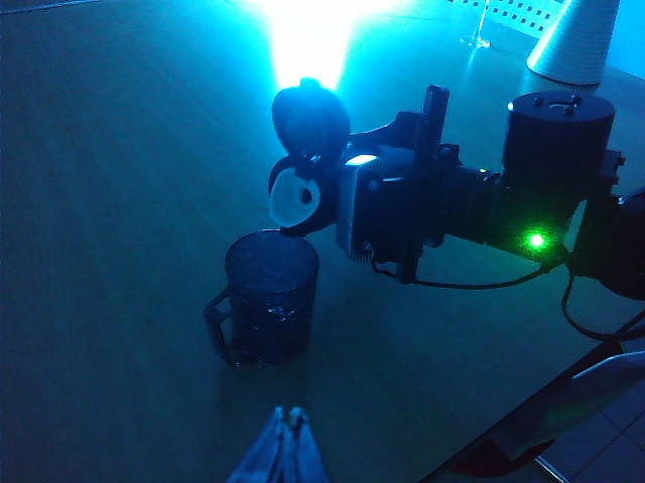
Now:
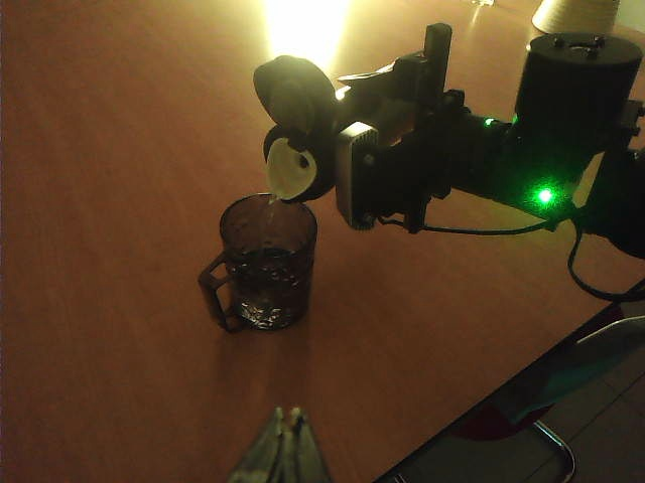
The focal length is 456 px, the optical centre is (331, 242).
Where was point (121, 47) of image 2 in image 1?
[132, 85]
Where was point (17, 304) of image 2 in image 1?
[25, 334]
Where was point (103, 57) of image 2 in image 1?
[114, 95]
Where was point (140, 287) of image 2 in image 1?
[145, 319]
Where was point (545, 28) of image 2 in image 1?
[539, 70]
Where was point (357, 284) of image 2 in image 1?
[357, 317]
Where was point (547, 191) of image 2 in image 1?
[538, 236]
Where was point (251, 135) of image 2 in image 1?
[256, 171]
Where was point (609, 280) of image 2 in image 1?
[603, 316]
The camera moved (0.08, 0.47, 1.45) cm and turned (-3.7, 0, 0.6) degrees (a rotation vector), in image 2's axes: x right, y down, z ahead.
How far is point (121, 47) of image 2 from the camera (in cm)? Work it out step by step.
Match in image 1: (132, 85)
Lens distortion: small
Without the rotation = (132, 85) rotated by (3.7, 0, -0.6) degrees = (125, 53)
Disparity in y = 53 - 47 = 6 px, too small to triangulate
Depth by eye ≈ 80.6 cm
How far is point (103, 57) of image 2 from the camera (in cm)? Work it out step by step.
Match in image 1: (114, 95)
Lens distortion: small
Without the rotation = (114, 95) rotated by (3.7, 0, -0.6) degrees = (107, 64)
Disparity in y = 64 - 57 = 7 px, too small to triangulate
Depth by eye ≈ 77.2 cm
